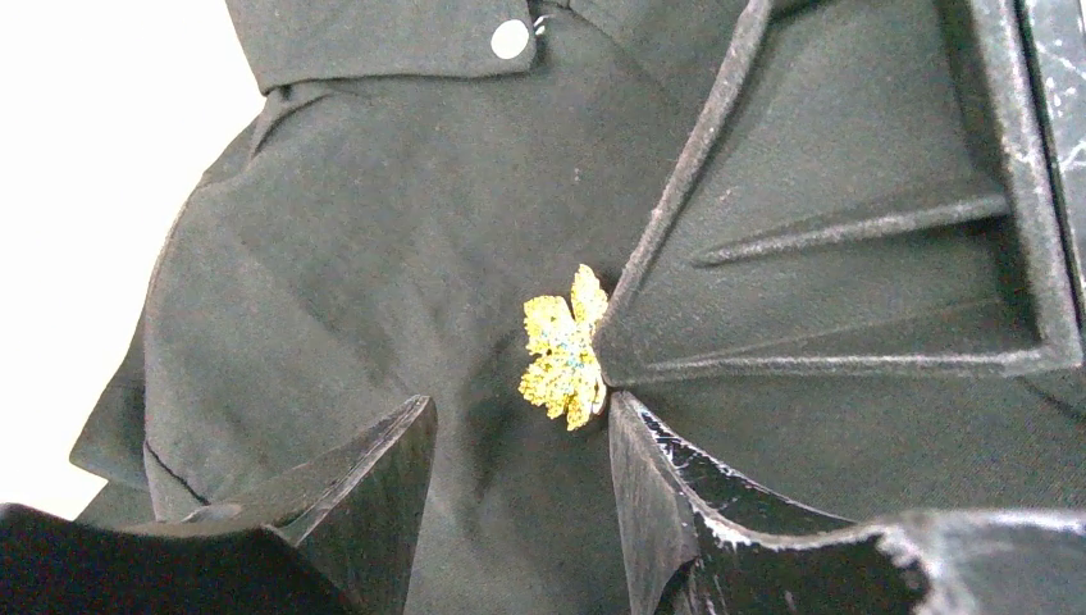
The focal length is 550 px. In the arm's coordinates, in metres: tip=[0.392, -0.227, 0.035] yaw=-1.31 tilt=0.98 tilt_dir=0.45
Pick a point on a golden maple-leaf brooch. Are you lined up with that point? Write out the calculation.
Golden maple-leaf brooch: pixel (564, 385)
Spot straight below the gripper: (529, 405)
Offset right in the picture ≈ 0.011 m
Offset up in the picture ≈ 0.005 m
Picture right, in the arm's axes = (cos(yaw), sin(yaw)) = (cos(-1.31), sin(-1.31)) = (0.258, -0.966)
Picture up, in the arm's axes = (-sin(yaw), cos(yaw)) = (0.966, 0.258)
Move = offset right · picture right + offset up · picture up = 0.011 · (0.258, -0.966) + 0.005 · (0.966, 0.258) = (0.008, -0.009) m
Goal = tip + move = (0.392, -0.227) + (0.008, -0.009) = (0.400, -0.236) m
Length of the move = √(0.008² + (-0.009)²) = 0.012 m
Lined up (within 0.02 m)? 0.012 < 0.02, so yes
